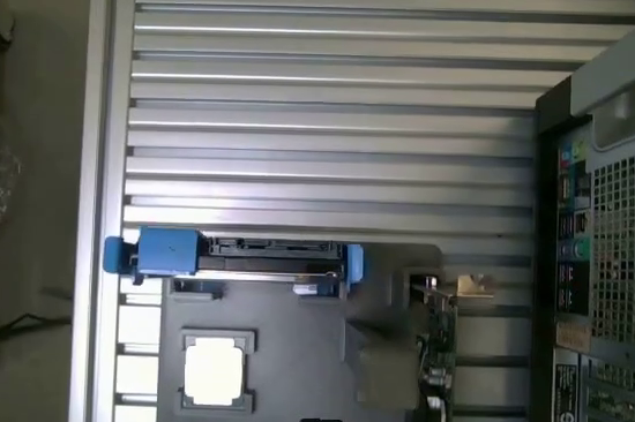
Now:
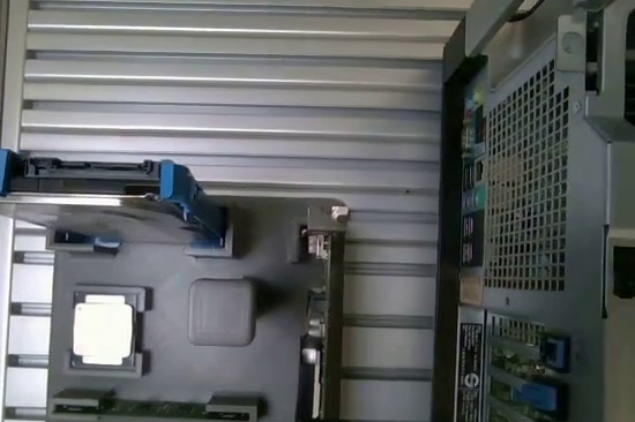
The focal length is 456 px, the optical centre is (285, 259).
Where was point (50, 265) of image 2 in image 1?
[156, 307]
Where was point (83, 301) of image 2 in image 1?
[194, 344]
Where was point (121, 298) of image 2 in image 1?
[231, 341]
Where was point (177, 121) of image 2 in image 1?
[277, 168]
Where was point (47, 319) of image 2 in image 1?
[154, 360]
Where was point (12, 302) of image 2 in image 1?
[118, 343]
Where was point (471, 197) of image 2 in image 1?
[569, 246]
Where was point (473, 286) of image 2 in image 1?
[576, 333]
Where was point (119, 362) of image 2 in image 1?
[229, 402]
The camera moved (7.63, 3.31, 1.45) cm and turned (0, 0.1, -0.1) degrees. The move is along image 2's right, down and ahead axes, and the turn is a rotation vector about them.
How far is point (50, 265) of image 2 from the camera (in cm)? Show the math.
In image 1: (156, 307)
Lens distortion: small
With the camera's turn undone = (156, 307) rotated by (0, -0.1, 0.1) degrees = (155, 307)
Disparity in x = 155 - 50 = 105 px
Pixels from centre = 155 - 285 = -130 px
Depth = (focal length * move right - pixels from centre * move ahead) / disparity = (456 * 7.63 - (-130) * 1.45) / 105 = (3479.28 - (-188.5)) / 105 = 3667.78 / 105 = 34.9 cm
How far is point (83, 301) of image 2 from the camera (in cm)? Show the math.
In image 1: (194, 344)
Lens distortion: small
With the camera's turn undone = (194, 344) rotated by (0, -0.1, 0.1) degrees = (193, 344)
Disparity in x = 193 - 83 = 110 px
Pixels from centre = 193 - 285 = -92 px
Depth = (focal length * move right - pixels from centre * move ahead) / disparity = (456 * 7.63 - (-92) * 1.45) / 110 = (3479.28 - (-133.4)) / 110 = 3612.68 / 110 = 32.8 cm
